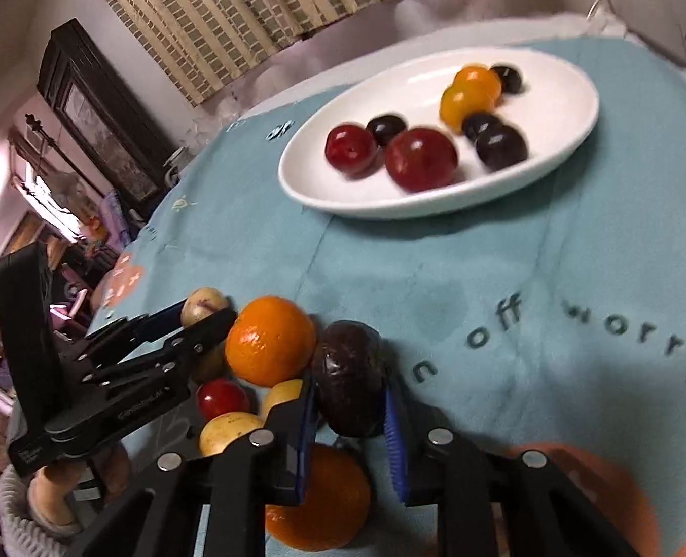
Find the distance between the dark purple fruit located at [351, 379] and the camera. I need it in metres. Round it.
0.10
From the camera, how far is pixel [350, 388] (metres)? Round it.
0.10
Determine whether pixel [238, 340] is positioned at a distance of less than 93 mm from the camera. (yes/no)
No
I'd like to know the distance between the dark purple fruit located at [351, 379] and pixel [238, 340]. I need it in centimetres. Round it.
7
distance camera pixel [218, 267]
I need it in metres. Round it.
0.26
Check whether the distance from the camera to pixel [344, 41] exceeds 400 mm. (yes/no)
Yes
